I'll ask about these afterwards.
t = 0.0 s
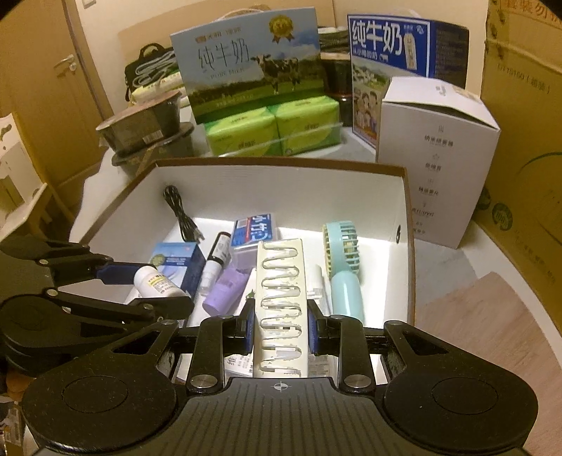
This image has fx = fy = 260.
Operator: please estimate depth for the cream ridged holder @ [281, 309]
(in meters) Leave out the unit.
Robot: 0.123
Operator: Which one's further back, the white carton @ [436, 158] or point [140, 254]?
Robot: point [140, 254]
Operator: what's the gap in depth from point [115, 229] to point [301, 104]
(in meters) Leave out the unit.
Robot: 0.168
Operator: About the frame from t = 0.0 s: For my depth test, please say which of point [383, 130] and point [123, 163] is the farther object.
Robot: point [123, 163]
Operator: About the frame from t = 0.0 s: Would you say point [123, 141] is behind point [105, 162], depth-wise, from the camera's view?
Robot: No
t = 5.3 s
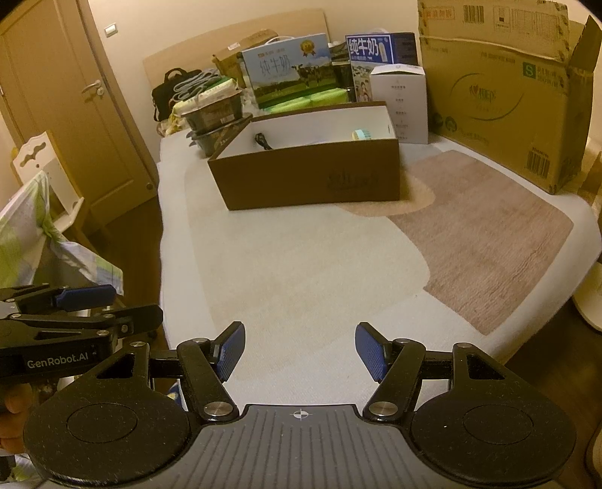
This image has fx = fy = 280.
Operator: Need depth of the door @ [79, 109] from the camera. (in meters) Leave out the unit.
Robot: 1.247
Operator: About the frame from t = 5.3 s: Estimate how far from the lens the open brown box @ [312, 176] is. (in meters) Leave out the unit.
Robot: 0.472
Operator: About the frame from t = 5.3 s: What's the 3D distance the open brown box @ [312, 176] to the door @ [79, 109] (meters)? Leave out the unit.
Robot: 1.897
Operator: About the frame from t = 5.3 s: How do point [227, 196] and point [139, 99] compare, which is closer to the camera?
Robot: point [227, 196]
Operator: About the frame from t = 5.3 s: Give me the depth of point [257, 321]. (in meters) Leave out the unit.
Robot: 0.364
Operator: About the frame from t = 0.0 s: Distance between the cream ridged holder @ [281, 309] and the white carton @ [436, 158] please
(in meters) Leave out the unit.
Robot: 0.237
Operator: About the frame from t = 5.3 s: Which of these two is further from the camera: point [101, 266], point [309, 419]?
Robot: point [101, 266]
